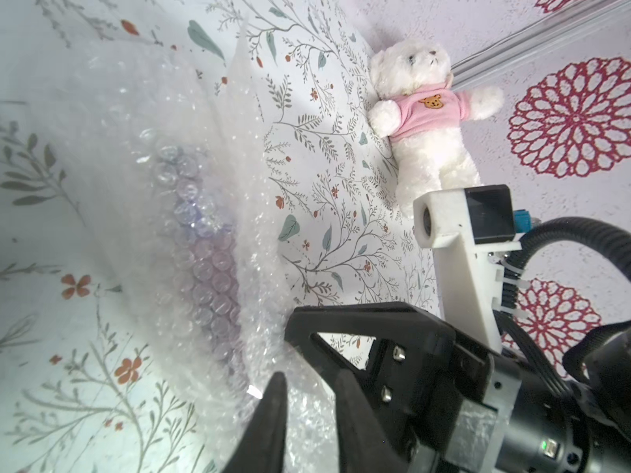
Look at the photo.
<question>the depth at the wine bottle seen at (217, 278)? Report lengths in m.</question>
<answer>Approximately 0.136 metres.</answer>
<question>the depth at point (615, 112)? Report lengths in m.</question>
<answer>Approximately 0.477 metres.</answer>
<question>the depth at point (429, 116)? Report lengths in m.</question>
<answer>Approximately 0.425 metres.</answer>
<question>the depth at point (622, 51)? Report lengths in m.</question>
<answer>Approximately 0.474 metres.</answer>
<question>the depth at point (122, 336)? Report lengths in m.</question>
<answer>Approximately 0.136 metres.</answer>
<question>the depth at point (620, 67)? Report lengths in m.</question>
<answer>Approximately 0.475 metres.</answer>
